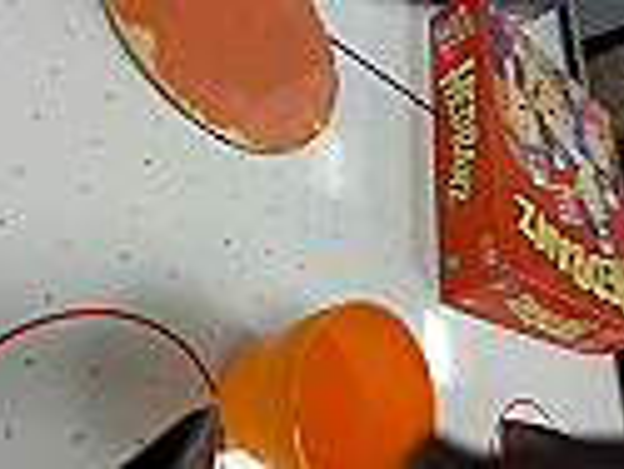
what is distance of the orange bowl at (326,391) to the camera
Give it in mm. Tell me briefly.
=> Maybe 225 mm.
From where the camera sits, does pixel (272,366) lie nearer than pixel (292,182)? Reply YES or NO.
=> YES
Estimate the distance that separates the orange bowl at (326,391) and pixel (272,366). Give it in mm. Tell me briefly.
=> About 62 mm, straight-line.
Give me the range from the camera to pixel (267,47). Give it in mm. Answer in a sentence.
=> It's 288 mm away.
